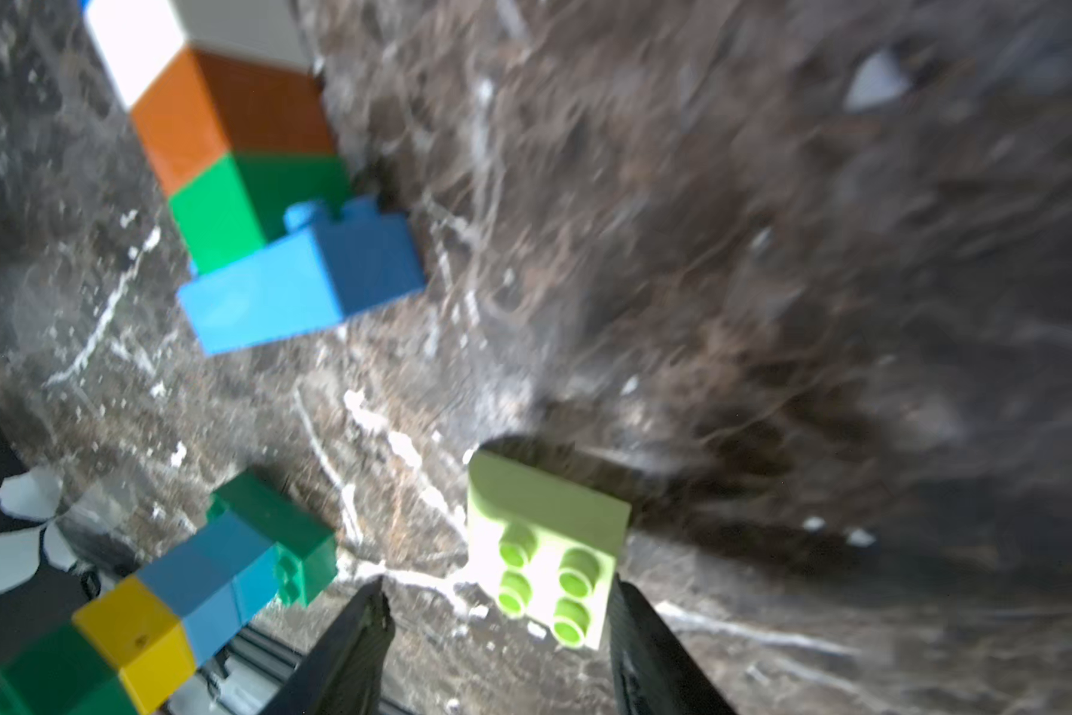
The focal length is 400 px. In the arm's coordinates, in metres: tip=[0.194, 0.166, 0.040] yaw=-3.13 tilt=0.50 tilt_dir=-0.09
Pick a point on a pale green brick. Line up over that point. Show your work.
Pale green brick: pixel (545, 517)
Where the gripper would land: (516, 561)
Offset right in the image: about 0.005 m
Offset up in the image: about 0.010 m
Image right, in the arm's axes = (cos(yaw), sin(yaw)) = (cos(-3.13), sin(-3.13)) = (-1.000, -0.012)
Image up, in the arm's axes = (-sin(yaw), cos(yaw)) = (0.012, -1.000)
Move = offset right * image right + offset up * image up = 0.005 * (-1.000, -0.012) + 0.010 * (0.012, -1.000) = (-0.005, -0.010) m
Goal = tip + move = (0.194, 0.166) + (-0.005, -0.010) = (0.189, 0.156) m
Distance to move = sqrt((-0.005)^2 + (-0.010)^2) = 0.011 m
Lined up before the move (within 0.02 m)? 0.011 < 0.02, so yes
